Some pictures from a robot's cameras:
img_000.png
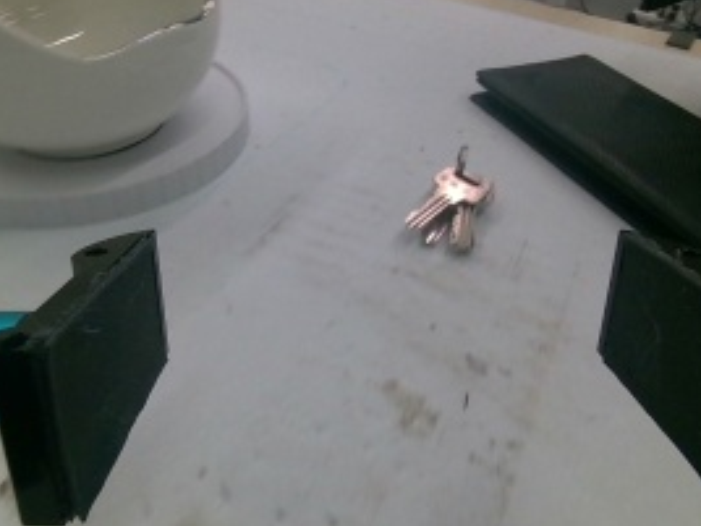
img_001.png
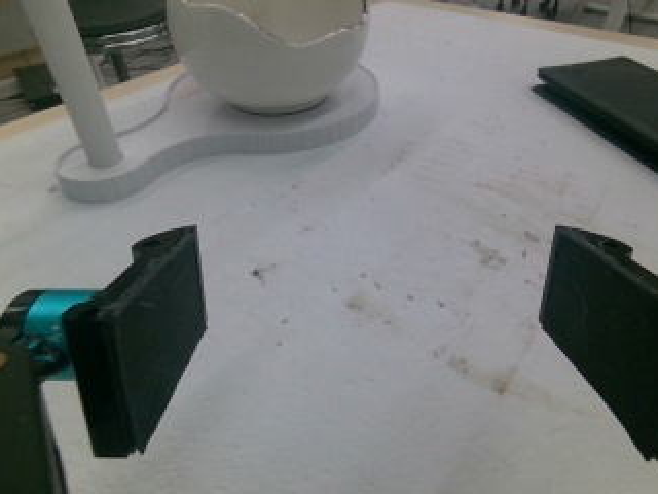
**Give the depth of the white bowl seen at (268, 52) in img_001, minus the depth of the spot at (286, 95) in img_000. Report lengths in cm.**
-7.7 centimeters

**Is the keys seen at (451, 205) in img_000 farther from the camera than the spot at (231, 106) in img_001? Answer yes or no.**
No

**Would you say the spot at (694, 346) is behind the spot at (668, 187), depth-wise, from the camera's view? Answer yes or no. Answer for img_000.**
No

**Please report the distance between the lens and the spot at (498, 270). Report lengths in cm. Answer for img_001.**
Approximately 22.0 centimeters

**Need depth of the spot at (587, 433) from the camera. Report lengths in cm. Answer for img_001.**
Approximately 15.7 centimeters

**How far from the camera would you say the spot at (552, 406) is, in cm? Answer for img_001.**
Approximately 16.5 centimeters

